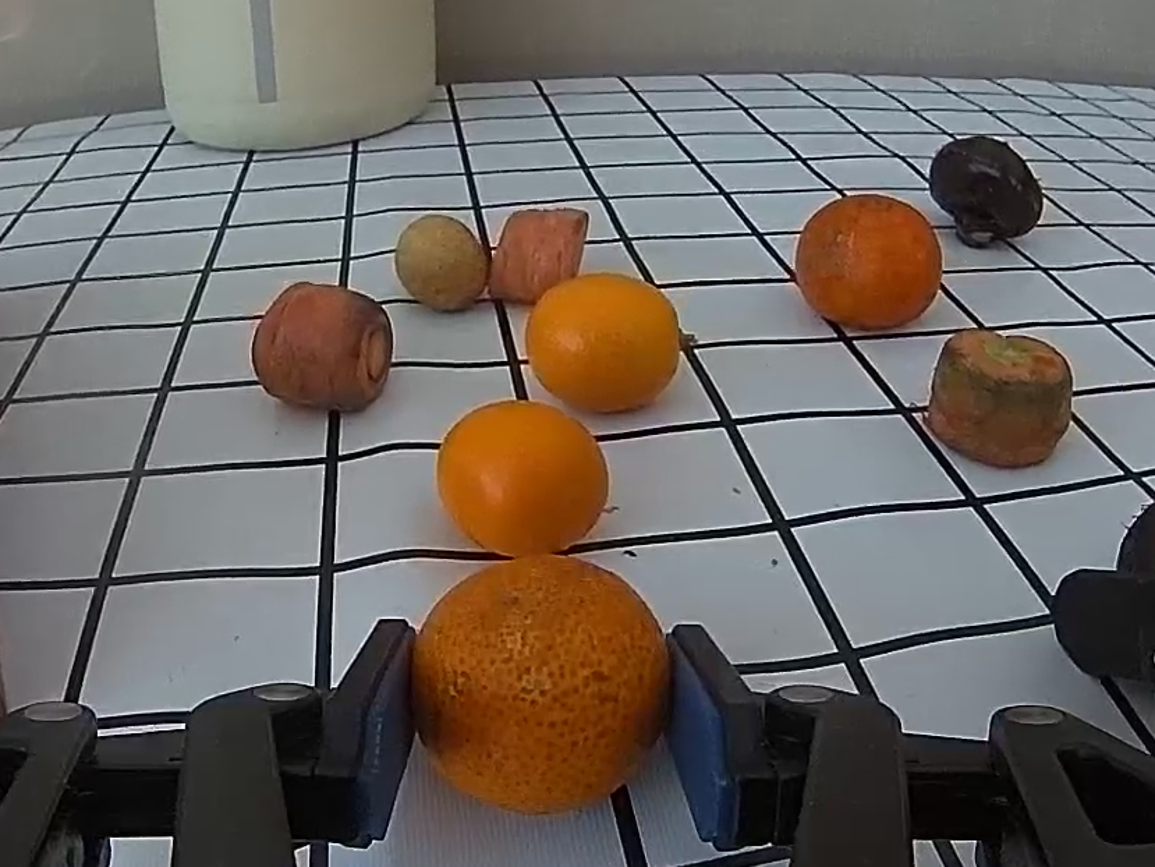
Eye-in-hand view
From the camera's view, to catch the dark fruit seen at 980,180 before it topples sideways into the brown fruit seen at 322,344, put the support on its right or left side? left
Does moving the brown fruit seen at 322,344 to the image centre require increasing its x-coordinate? yes
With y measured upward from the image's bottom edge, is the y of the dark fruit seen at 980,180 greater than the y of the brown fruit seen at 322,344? yes
